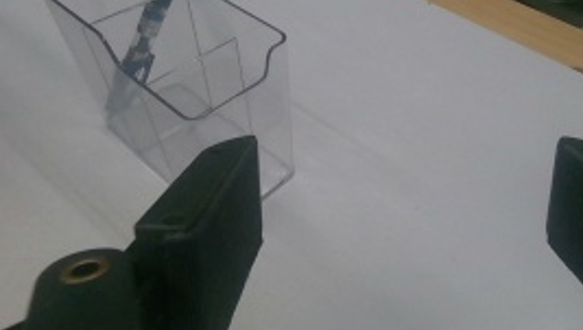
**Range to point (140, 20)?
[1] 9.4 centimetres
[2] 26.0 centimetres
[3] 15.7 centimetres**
2

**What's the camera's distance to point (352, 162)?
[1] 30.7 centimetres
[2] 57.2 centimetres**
1

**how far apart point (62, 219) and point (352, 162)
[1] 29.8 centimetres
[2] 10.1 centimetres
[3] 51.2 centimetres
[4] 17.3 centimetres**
4

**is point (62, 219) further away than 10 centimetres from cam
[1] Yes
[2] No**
1

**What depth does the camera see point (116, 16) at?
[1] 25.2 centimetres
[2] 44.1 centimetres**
1

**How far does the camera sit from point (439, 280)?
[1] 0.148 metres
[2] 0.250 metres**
2

